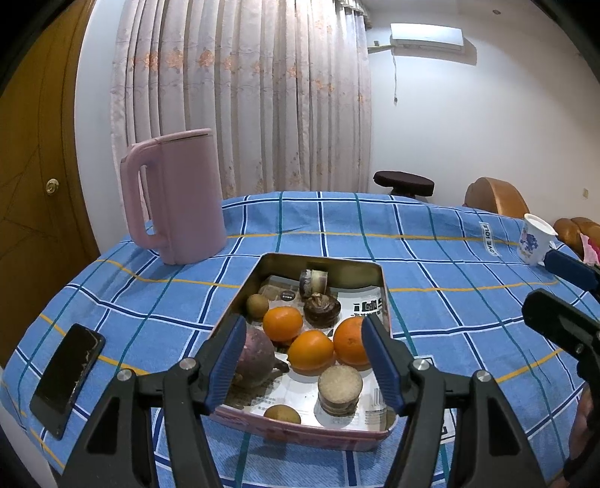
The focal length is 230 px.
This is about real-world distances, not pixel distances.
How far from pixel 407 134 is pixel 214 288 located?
269.2cm

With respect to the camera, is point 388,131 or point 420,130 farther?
point 388,131

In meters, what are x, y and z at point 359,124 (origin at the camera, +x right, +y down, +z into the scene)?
(0.607, -1.407, 2.064)

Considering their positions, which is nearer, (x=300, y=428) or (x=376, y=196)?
(x=300, y=428)

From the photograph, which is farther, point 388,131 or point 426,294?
point 388,131

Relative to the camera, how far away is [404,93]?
6.223ft

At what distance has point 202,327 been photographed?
23.7cm

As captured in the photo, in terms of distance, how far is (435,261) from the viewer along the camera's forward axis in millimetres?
355

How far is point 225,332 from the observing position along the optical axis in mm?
96

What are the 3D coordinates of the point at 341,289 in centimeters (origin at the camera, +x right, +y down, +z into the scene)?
(5.1, 4.0, 29.7)

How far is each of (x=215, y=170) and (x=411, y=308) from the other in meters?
0.363

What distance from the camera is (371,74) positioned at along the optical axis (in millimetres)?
1914

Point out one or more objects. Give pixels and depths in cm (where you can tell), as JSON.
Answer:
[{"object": "white mug", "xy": [534, 240]}, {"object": "pink kettle", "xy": [176, 195], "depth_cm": 30.7}, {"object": "dark mangosteen", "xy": [322, 309], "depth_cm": 23.9}, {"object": "black phone", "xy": [67, 379]}, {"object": "pink metal tin", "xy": [371, 270], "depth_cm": 27.2}, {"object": "purple round fruit", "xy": [255, 356], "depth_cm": 16.0}]

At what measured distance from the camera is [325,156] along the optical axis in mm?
1749

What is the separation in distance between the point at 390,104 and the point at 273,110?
1.688 metres

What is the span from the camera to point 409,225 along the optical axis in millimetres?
427

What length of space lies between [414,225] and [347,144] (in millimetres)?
1891

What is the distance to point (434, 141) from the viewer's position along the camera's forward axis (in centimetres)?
202.6
